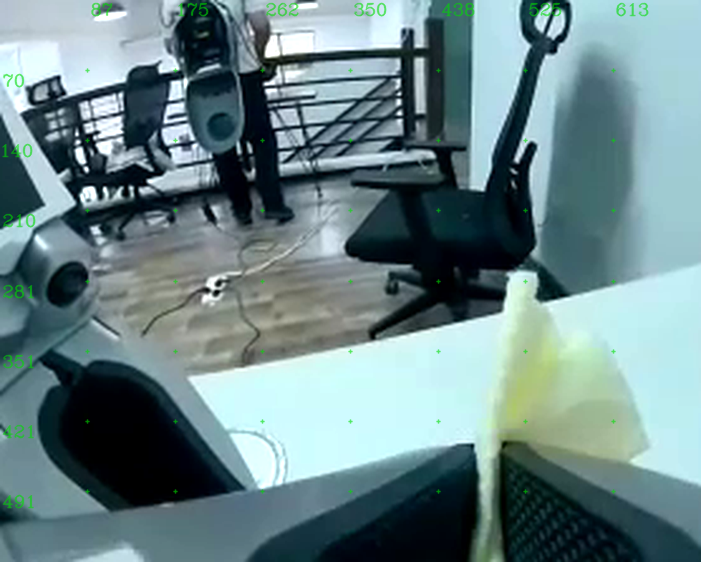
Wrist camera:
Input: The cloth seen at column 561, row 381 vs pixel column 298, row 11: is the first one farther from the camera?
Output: No.
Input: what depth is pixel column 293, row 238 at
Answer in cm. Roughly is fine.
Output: 240
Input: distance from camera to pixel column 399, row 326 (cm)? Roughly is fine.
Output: 148
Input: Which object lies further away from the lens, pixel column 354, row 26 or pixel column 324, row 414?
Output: pixel column 354, row 26
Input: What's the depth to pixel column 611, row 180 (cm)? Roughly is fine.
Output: 92
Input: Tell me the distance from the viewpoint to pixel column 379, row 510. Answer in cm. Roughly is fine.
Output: 7
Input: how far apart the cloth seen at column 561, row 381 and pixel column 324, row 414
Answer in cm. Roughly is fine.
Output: 17
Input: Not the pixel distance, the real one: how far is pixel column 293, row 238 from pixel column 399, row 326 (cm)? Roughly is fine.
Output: 115
